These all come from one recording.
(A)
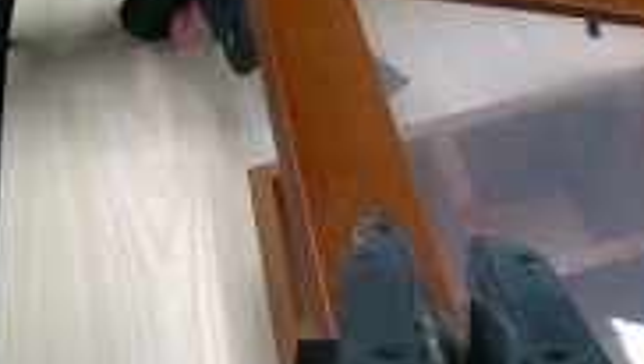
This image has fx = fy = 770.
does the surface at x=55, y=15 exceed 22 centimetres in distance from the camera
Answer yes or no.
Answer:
Yes.
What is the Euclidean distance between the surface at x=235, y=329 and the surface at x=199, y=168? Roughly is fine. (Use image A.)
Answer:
Roughly 8 centimetres.
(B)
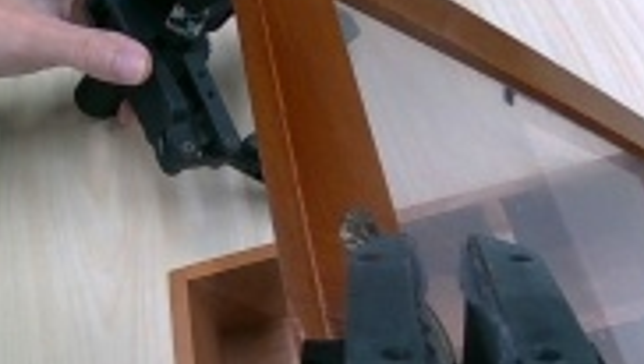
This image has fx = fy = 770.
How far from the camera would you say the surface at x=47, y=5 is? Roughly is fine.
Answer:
Roughly 36 centimetres.
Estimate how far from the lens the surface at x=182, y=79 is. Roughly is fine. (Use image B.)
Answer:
Roughly 35 centimetres.
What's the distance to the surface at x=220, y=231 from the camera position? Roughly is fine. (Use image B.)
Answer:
Roughly 38 centimetres.
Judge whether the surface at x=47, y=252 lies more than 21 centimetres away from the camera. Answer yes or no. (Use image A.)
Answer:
Yes.
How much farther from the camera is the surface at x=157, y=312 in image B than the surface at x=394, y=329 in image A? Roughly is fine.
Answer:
27 centimetres.
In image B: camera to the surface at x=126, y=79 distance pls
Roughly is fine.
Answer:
Roughly 34 centimetres.
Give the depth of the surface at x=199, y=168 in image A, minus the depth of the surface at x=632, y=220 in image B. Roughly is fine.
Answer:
6 centimetres.
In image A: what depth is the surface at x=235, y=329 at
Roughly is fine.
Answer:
Roughly 28 centimetres.
